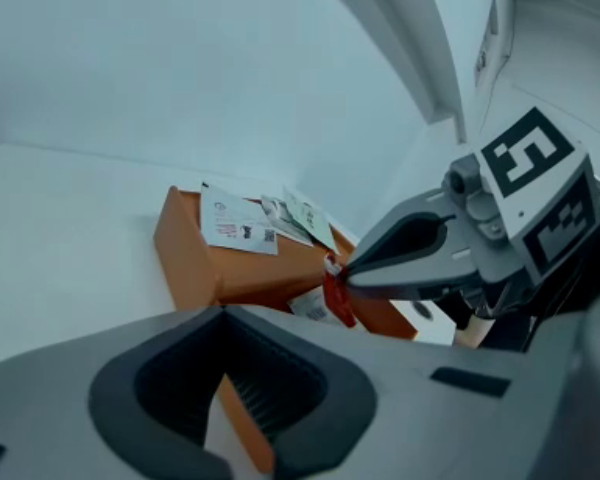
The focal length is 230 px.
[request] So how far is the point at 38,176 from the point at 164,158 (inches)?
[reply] 10.5 inches
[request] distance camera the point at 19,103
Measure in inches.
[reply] 6.1 inches
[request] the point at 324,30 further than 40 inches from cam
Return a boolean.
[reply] false
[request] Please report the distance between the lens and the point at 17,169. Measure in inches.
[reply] 6.6 inches
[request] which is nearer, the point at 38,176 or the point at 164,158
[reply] the point at 38,176
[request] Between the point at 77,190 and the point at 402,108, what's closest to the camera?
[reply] the point at 77,190
